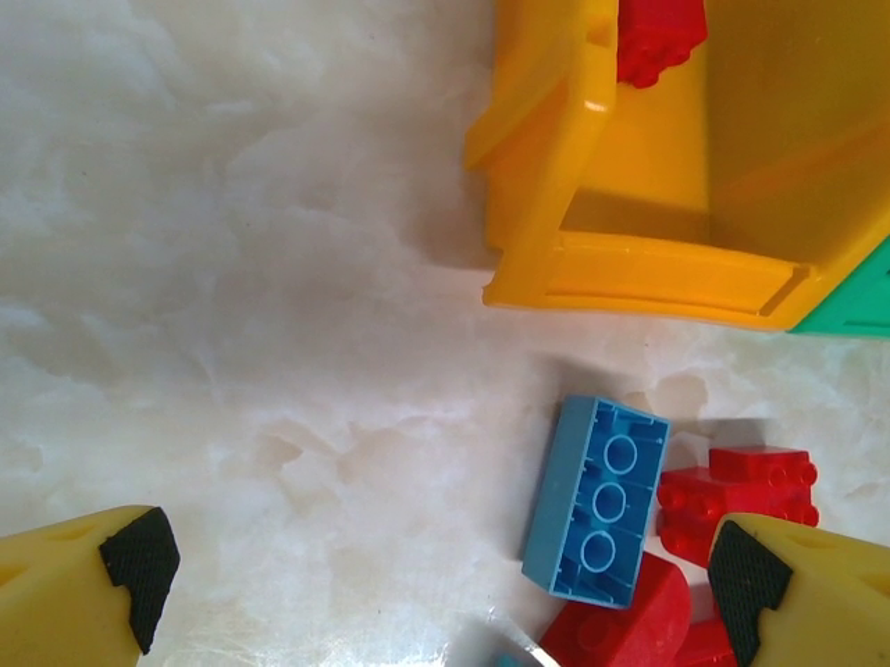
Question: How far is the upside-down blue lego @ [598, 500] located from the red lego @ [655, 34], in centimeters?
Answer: 16.0 centimeters

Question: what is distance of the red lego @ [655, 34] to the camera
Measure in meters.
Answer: 0.184 meters

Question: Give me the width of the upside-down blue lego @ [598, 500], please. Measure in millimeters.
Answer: 37 millimeters

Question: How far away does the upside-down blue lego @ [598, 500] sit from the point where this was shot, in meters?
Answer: 0.185 meters

